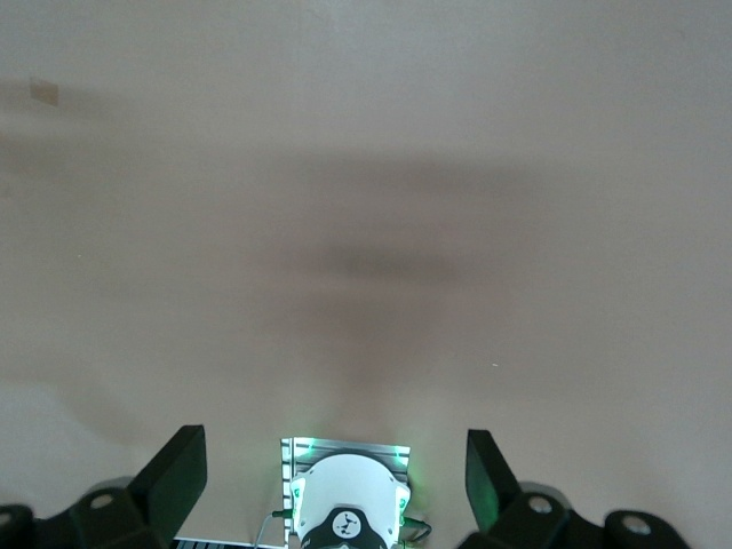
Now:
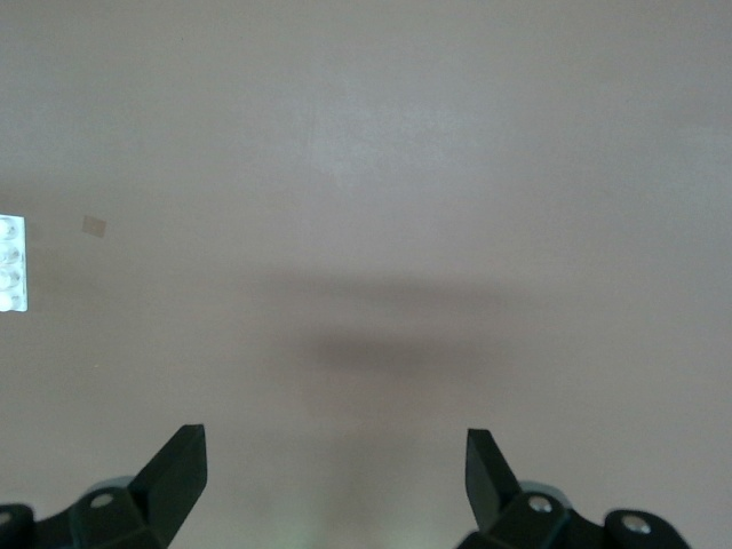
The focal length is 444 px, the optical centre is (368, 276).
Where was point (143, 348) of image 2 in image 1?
[125, 236]
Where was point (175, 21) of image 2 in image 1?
out of view
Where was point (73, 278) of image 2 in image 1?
[33, 156]
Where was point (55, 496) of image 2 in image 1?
[63, 384]
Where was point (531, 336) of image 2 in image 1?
[562, 220]
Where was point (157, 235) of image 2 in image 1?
[120, 101]
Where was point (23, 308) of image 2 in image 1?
out of view
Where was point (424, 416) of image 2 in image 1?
[437, 307]
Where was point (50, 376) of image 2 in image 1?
[32, 267]
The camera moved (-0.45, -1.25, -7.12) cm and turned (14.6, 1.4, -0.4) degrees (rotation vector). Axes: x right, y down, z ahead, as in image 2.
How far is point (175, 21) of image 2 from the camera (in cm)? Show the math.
Same point in image 1: out of view, so can't triangulate
Depth by eye ≈ 52.5 cm
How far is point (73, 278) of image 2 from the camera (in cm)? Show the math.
Same point in image 1: (33, 156)
Lens distortion: small
Without the rotation = (33, 156) rotated by (-14.6, -1.4, 0.4) degrees = (29, 269)
Shift in x = 29 - 73 = -44 px
Pixels from centre = 29 - 368 = -339 px
Depth = (focal length * move right - pixels from centre * move ahead) / shift = (444 * (-0.45) - (-339) * (-7.12)) / (-44) = (-199.8 - 2413.68) / (-44) = -2613.48 / (-44) = 59.4 cm
